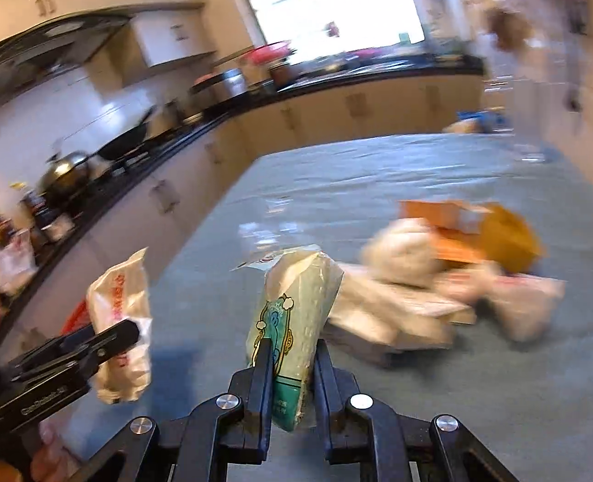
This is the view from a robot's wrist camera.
Is the spot at (299, 37) at less than 3 m from the camera? Format: JSON
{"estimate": true}

Tell me how far into the scene the spot at (161, 107) sits, measured from the camera. Use m. Format: JSON
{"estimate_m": 1.662}

Give an estimate of the distance between the spot at (418, 89) and the spot at (263, 170). Use m. Format: JSON
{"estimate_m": 1.079}

How far does the camera sit from the spot at (263, 170), in m? Format: JSON
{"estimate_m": 0.597}

What's the distance to the spot at (418, 89) from the camera position, in m? Format: JSON
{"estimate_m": 1.165}

